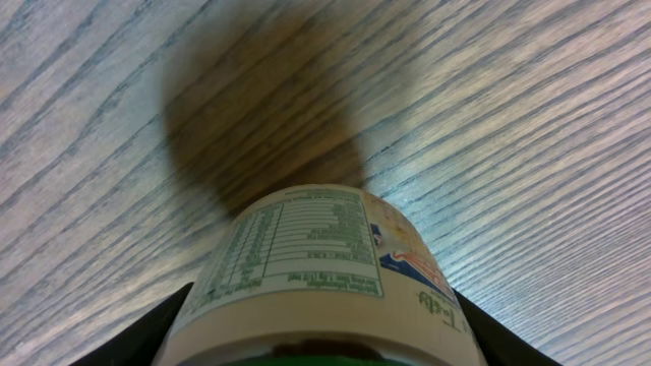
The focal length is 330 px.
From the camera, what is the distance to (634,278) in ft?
0.54

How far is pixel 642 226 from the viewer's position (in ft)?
0.49

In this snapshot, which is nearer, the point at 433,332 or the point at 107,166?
the point at 433,332

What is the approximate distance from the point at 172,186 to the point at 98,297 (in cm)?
6.1

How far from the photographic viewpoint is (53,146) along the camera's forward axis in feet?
0.34

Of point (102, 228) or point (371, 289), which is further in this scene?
point (102, 228)

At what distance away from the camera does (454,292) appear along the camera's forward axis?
7.8 centimetres

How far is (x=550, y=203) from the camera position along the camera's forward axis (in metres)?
0.14

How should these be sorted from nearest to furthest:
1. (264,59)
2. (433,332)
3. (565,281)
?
(433,332), (264,59), (565,281)

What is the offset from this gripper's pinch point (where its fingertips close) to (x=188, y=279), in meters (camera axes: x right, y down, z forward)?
(-0.054, 0.005, 0.038)

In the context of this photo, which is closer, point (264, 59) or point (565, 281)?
point (264, 59)

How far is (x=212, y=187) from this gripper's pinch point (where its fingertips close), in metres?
0.06

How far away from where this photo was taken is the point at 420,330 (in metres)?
0.06

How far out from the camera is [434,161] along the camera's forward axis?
12.2 centimetres

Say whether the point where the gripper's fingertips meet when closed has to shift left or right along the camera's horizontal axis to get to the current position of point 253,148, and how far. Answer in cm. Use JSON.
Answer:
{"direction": "left", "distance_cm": 2.3}

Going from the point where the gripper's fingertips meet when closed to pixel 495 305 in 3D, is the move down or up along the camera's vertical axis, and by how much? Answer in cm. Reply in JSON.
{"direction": "down", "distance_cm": 2.6}

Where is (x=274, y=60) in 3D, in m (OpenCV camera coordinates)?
(-0.015, -0.037, 0.100)

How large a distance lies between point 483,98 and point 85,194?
0.14 meters

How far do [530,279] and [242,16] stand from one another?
165mm

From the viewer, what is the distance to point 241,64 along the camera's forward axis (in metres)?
0.10

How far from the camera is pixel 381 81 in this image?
107 millimetres

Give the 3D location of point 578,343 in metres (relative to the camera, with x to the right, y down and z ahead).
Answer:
(0.142, 0.090, 0.181)

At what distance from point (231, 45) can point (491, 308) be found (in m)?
0.16

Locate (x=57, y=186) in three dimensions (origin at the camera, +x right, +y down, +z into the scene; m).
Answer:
(-0.089, 0.002, 0.110)

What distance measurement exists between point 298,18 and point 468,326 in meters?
0.09

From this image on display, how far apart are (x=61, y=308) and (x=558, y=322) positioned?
234mm

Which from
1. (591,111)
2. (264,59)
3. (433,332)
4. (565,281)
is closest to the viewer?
(433,332)
